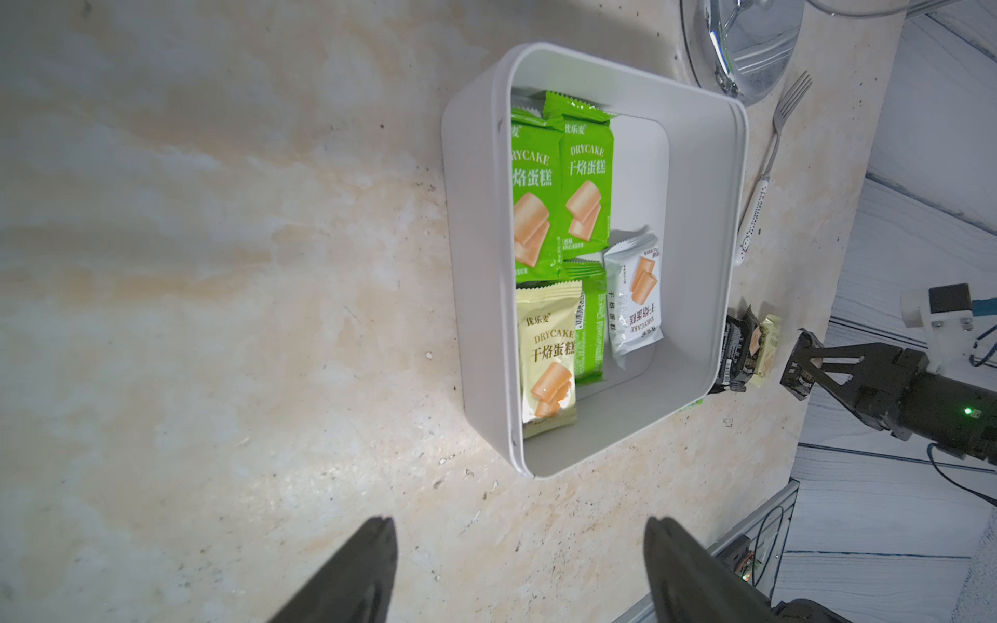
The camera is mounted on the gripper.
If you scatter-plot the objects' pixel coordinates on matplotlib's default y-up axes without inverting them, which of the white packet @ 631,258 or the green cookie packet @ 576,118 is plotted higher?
The white packet

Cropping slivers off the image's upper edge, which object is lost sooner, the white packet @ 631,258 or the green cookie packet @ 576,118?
The green cookie packet

